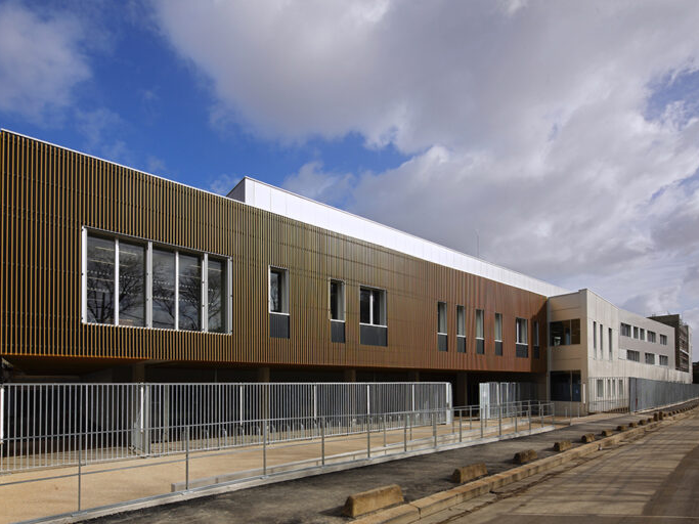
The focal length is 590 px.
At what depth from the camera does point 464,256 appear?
122 ft

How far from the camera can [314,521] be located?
9234 millimetres

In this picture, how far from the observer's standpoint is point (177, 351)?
667 inches

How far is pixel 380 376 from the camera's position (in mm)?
30329

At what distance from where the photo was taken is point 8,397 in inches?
530

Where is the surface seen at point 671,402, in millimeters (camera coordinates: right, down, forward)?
(32402, 14148, 59588)

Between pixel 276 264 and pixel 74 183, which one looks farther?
pixel 276 264

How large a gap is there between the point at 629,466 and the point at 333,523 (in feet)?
33.4

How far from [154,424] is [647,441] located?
18.8 meters

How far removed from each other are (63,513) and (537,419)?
82.0 ft

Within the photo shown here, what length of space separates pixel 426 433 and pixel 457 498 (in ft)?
29.1

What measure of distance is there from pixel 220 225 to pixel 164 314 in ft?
11.2

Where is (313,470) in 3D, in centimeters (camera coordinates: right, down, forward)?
(-82, 478, 1358)

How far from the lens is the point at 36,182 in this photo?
14431 mm

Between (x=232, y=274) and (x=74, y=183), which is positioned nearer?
(x=74, y=183)

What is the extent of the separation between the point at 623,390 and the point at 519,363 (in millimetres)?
15339

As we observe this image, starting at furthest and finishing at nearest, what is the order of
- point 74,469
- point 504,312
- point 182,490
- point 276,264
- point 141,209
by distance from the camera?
point 504,312, point 276,264, point 141,209, point 74,469, point 182,490

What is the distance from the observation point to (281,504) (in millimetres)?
10506

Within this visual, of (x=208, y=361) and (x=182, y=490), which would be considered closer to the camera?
(x=182, y=490)

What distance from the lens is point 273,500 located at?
35.3 feet

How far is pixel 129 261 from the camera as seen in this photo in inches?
646

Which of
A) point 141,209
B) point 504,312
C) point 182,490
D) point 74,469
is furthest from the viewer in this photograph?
point 504,312

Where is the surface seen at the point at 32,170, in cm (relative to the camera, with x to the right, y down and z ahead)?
(-772, -223, 1441)
